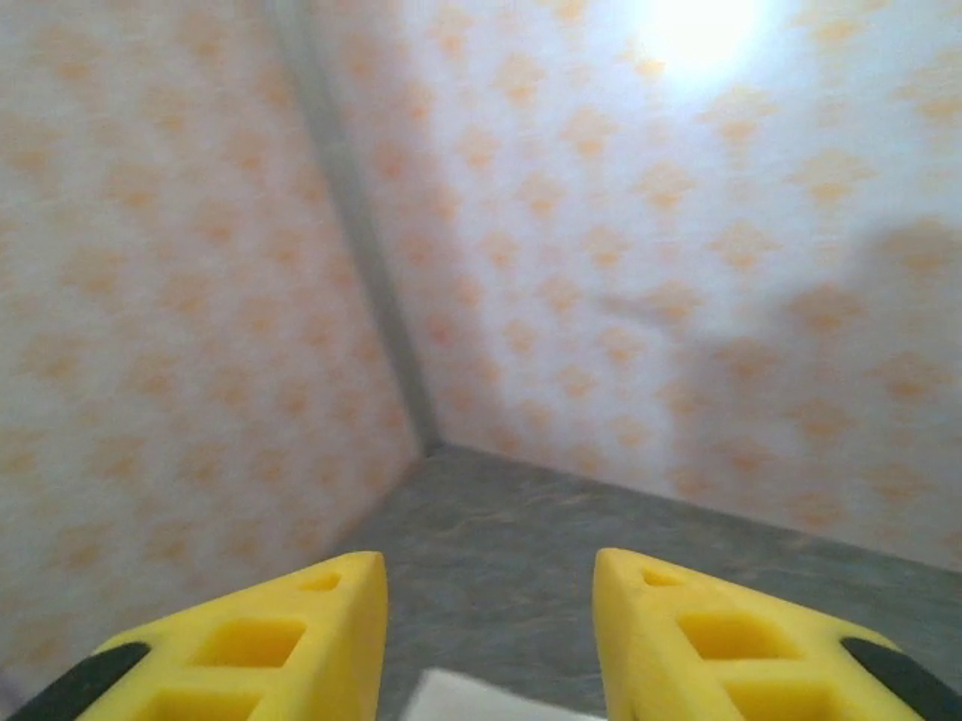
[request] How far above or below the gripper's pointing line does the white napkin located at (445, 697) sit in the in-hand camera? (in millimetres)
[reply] Just 237 mm down.
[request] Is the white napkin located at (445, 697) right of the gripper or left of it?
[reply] For the white napkin located at (445, 697), it's left.
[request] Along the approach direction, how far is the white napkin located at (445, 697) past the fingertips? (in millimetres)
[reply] Roughly 137 mm ahead of the tips.
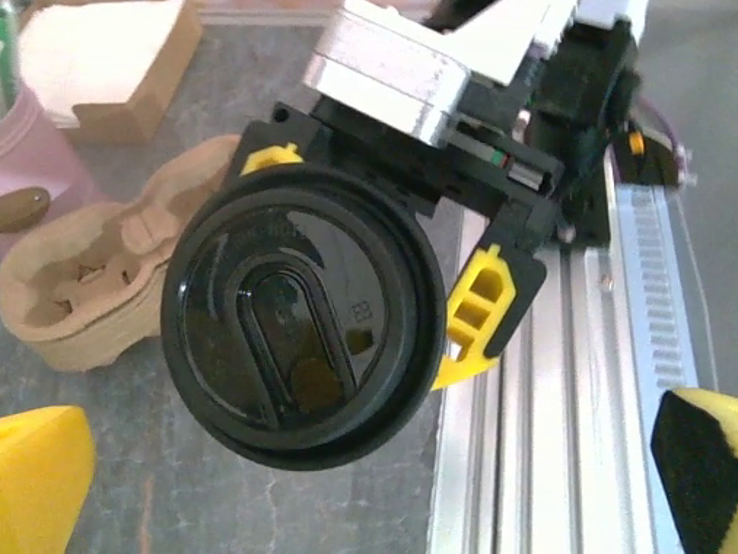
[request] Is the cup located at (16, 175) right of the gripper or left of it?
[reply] For the cup located at (16, 175), it's left.
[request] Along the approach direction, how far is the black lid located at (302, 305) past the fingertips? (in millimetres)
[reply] Roughly 60 mm ahead of the tips.
